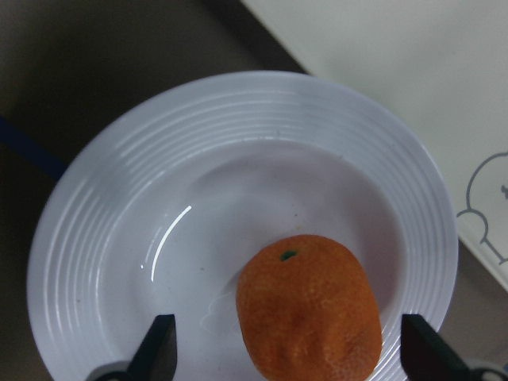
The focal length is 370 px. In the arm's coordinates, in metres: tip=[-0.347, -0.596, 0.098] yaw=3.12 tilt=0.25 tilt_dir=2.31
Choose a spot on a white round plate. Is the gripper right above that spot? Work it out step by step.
White round plate: at (230, 164)
Spot straight below the gripper: (250, 239)
Gap right in the picture ≈ -0.014 m
Gap up in the picture ≈ 0.058 m
Picture right, in the arm's axes = (cos(yaw), sin(yaw)) = (cos(3.12), sin(3.12)) = (-1.000, 0.022)
Picture up, in the arm's axes = (-sin(yaw), cos(yaw)) = (-0.022, -1.000)
Move = gap right × picture right + gap up × picture up = -0.014 × (-1.000, 0.022) + 0.058 × (-0.022, -1.000) = (0.013, -0.058) m
New position = tip + move = (-0.347, -0.596) + (0.013, -0.058) = (-0.334, -0.654) m
Distance to move = √(0.013² + (-0.058)²) = 0.059 m
Lined up (within 0.02 m)? 0.059 ≥ 0.02, so no
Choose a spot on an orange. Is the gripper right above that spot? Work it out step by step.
Orange: at (307, 307)
Spot straight below the gripper: (250, 239)
Gap right in the picture ≈ 0.022 m
Gap up in the picture ≈ -0.018 m
Picture right, in the arm's axes = (cos(yaw), sin(yaw)) = (cos(3.12), sin(3.12)) = (-1.000, 0.022)
Picture up, in the arm's axes = (-sin(yaw), cos(yaw)) = (-0.022, -1.000)
Move = gap right × picture right + gap up × picture up = 0.022 × (-1.000, 0.022) + (-0.018) × (-0.022, -1.000) = (-0.022, 0.018) m
New position = tip + move = (-0.347, -0.596) + (-0.022, 0.018) = (-0.369, -0.578) m
Distance to move = √((-0.022)² + 0.018²) = 0.028 m
Lined up (within 0.02 m)? 0.028 ≥ 0.02, so no
